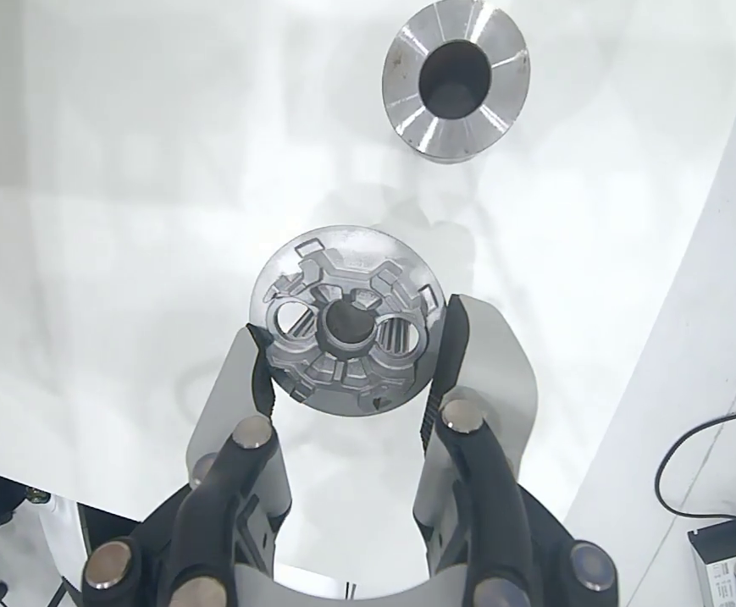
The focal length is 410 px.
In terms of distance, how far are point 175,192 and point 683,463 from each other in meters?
0.98

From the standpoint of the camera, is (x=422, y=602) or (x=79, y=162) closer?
(x=422, y=602)

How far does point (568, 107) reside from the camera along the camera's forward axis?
147 millimetres

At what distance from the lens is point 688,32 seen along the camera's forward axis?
13.2 centimetres

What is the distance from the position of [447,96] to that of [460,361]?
73 mm

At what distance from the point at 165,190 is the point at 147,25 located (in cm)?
6.8

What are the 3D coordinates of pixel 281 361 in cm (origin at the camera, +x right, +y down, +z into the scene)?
(-2.5, 1.8, 12.0)

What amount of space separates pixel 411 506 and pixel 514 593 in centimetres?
18.0

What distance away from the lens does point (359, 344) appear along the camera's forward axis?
0.12 metres

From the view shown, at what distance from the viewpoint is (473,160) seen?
16.0 centimetres

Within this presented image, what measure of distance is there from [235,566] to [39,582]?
1877 mm

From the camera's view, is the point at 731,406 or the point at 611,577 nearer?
the point at 611,577

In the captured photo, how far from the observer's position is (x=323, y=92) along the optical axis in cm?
16.3

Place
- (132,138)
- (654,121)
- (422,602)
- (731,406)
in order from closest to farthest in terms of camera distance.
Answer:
1. (422,602)
2. (654,121)
3. (132,138)
4. (731,406)

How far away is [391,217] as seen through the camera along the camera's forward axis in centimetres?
17.4

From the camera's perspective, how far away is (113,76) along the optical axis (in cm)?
17.7

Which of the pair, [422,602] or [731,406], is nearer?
[422,602]

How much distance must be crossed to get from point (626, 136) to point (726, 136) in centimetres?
3.5

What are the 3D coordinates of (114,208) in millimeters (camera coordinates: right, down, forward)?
(-123, -44, 198)

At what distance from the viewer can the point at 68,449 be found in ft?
0.86

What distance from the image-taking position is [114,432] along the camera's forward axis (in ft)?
0.81

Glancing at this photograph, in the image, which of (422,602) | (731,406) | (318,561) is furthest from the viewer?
(731,406)

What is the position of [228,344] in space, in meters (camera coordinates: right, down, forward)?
(-0.072, 0.024, 0.211)
